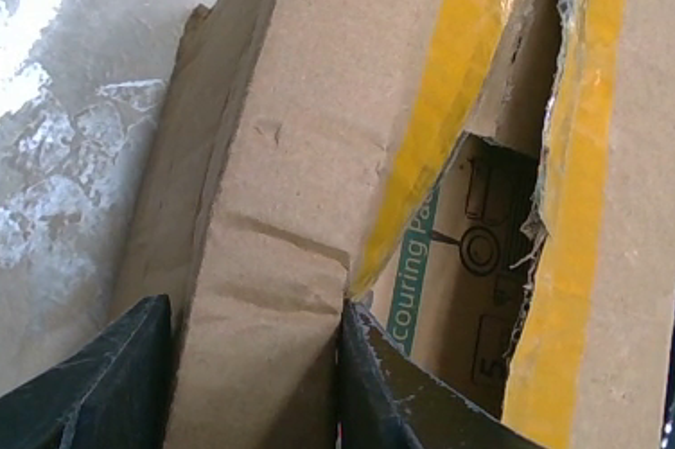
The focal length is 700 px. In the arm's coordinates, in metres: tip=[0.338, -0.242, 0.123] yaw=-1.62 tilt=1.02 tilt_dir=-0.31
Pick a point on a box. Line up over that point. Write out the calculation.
Box: at (383, 27)
Spot straight below the gripper: (251, 315)
Error right in the image: about 0.020 m
Error up in the image: about 0.059 m
Image right, in the arm's axes = (cos(yaw), sin(yaw)) = (cos(-1.62), sin(-1.62)) = (-0.049, -0.999)
Image up, in the arm's axes = (-sin(yaw), cos(yaw)) = (0.999, -0.049)
Move = error right * image right + error up * image up = 0.020 * (-0.049, -0.999) + 0.059 * (0.999, -0.049) = (0.058, -0.023) m
New position = tip + move = (0.338, -0.242) + (0.058, -0.023) = (0.396, -0.265) m
Distance to move = sqrt(0.058^2 + (-0.023)^2) = 0.062 m
Lined up before the move (within 0.02 m)? 0.062 >= 0.02, so no
